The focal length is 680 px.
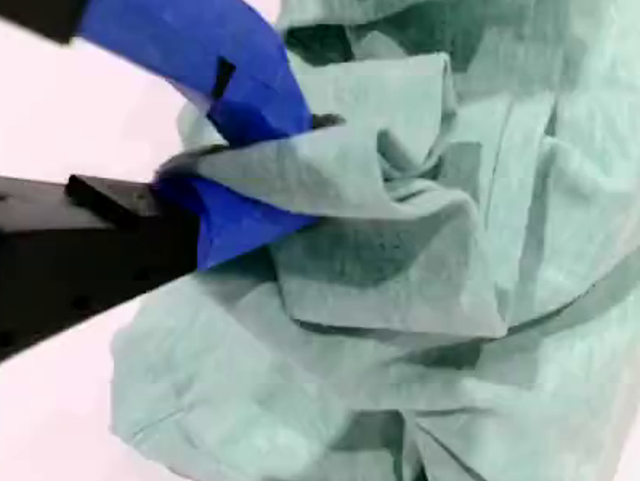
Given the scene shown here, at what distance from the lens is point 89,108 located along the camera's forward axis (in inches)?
10.13

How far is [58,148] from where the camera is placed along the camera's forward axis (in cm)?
26.4

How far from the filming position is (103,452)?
0.738ft

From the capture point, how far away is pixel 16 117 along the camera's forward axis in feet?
0.926

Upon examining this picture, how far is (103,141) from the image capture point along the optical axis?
25.0 centimetres

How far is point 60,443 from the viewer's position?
238mm

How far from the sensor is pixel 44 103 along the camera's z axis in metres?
0.274
